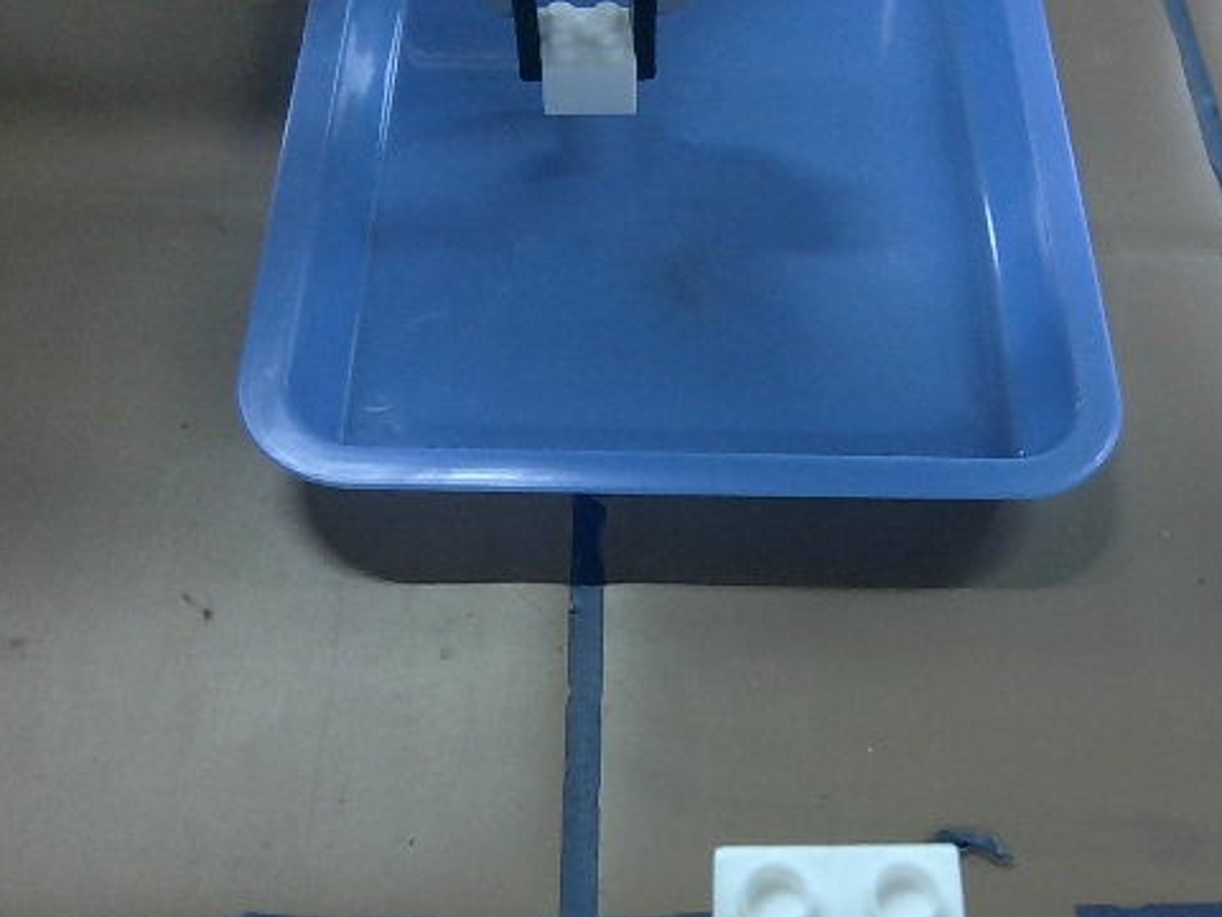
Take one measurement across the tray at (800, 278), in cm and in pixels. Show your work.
True size ≈ 26.1 cm
Edge pixels: (266, 248), (1088, 248)
Size in the image = 1088 − 266 = 822 px
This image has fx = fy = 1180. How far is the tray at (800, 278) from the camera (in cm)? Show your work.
Distance = focal length × true size ÷ size in the image = 1180 × 26.1 ÷ 822 = 37.5 cm
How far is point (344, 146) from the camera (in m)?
0.401
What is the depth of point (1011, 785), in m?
0.340
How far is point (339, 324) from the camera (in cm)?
38.3
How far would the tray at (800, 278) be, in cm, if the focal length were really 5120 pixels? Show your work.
Distance = focal length × true size ÷ size in the image = 5120 × 26.1 ÷ 822 = 162.6 cm
